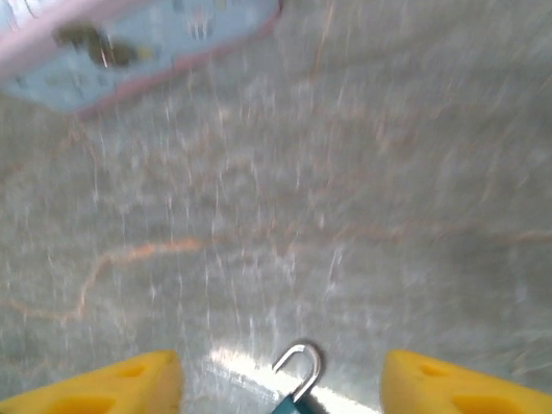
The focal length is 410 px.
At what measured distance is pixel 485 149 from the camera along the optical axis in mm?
171

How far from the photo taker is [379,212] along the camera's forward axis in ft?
0.616

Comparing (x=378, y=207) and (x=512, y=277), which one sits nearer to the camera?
(x=512, y=277)

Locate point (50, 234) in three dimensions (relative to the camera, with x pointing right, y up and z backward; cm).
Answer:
(-16.0, -1.9, -28.8)

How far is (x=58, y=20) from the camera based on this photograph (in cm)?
18.9

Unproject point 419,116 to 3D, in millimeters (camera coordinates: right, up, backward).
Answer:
(65, 41, -185)

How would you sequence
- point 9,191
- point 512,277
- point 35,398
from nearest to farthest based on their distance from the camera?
point 35,398 < point 512,277 < point 9,191

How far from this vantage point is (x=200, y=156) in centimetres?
23.6

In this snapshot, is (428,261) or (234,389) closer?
(428,261)

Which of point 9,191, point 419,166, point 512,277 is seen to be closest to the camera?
point 512,277

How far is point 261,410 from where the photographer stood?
7.99 inches

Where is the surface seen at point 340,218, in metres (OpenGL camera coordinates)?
(0.031, -0.006, -0.196)

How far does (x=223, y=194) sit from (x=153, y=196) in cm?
5.1

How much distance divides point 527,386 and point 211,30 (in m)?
0.220

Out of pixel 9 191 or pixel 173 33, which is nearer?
pixel 173 33

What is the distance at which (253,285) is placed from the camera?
0.212 metres

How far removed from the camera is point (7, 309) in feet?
0.987

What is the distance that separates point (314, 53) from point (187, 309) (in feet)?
0.506

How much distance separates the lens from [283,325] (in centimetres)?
20.3

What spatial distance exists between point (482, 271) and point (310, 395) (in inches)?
3.84

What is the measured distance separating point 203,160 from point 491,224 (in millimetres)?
151

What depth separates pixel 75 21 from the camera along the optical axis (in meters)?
0.190

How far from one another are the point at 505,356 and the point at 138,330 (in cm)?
19.5
